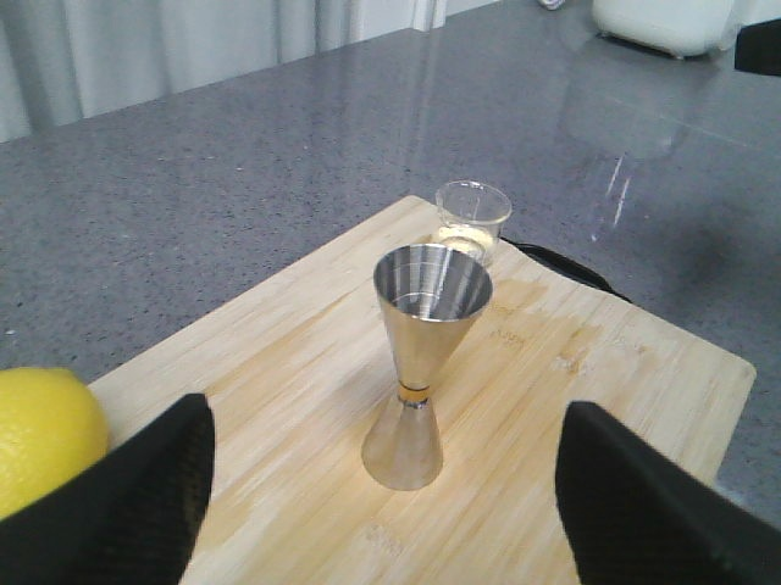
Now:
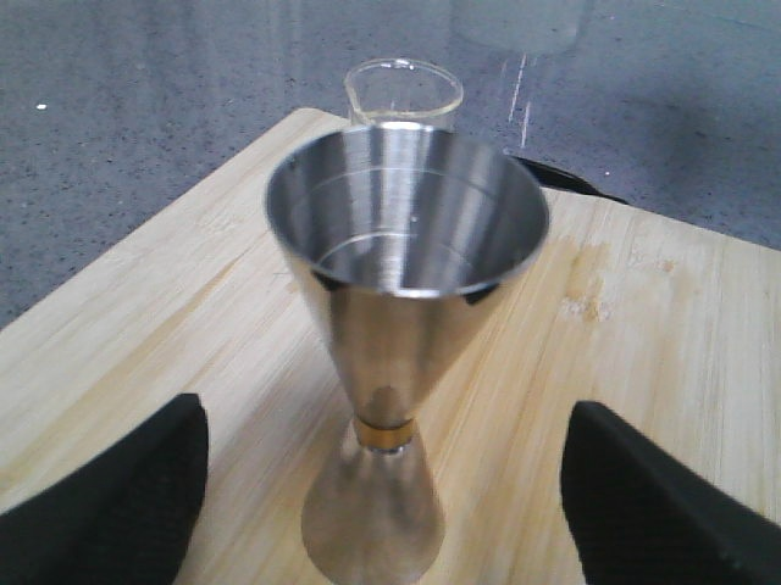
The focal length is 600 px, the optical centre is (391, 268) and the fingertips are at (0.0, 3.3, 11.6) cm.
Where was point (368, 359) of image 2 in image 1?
[407, 351]
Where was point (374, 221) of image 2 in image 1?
[420, 287]
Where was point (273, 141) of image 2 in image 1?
[386, 218]
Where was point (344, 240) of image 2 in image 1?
[405, 294]
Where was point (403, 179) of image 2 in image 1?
[435, 269]
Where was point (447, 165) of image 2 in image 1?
[455, 265]
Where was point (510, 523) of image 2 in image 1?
[481, 474]
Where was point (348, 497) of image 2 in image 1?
[388, 429]
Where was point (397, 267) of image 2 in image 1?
[427, 310]
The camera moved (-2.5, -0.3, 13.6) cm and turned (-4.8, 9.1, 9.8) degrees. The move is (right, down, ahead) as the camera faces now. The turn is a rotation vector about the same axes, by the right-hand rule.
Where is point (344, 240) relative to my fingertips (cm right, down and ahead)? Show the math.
Same point in image 1: (405, 294)
Lens distortion: small
Corrected for the turn = (405, 294) rotated by (4.8, -9.1, -9.8) degrees = (310, 249)
Disparity in x = 310 - 344 = -34 px
Pixels from centre = 310 - 391 = -81 px
Depth = (focal length · move right - pixels from centre · move ahead) / disparity = (600 · (-2.5) - (-81) · 13.6) / (-34) = (-1500 - (-1101.6)) / (-34) = -398.4 / (-34) = 11.7 cm
Right of the camera = (x - centre x) · depth / focal length = (344 - 391) · 11.7 / 600 = -0.9 cm
Down from the camera = (y - centre y) · depth / focal length = (240 - 268) · 11.7 / 600 = -0.5 cm
Offset = (right, down, depth) - fingertips = (-0.9, -0.5, 11.7) - (0.0, 3.3, 11.6) = (-0.9, -3.8, 0.1) cm
Between the fingers? no
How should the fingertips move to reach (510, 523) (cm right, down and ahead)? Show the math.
Same point in image 1: (481, 474)
Lens distortion: small
Corrected for the turn = (481, 474) rotated by (4.8, -9.1, -9.8) degrees = (413, 407)
Disparity in y = 407 - 523 = -116 px
Pixels from centre = 407 - 268 = 139 px
Depth = (focal length · move down - pixels from centre · move ahead) / disparity = (600 · (-0.3) - 139 · 13.6) / (-116) = (-180 - 1890.4) / (-116) = -2070.4 / (-116) = 17.8 cm
Right of the camera = (x - centre x) · depth / focal length = (510 - 391) · 17.8 / 600 = 3.5 cm
Down from the camera = (y - centre y) · depth / focal length = (523 - 268) · 17.8 / 600 = 7.6 cm
Offset = (right, down, depth) - fingertips = (3.5, 7.6, 17.8) - (0.0, 3.3, 11.6) = (3.5, 4.3, 6.2) cm
Between the fingers? no
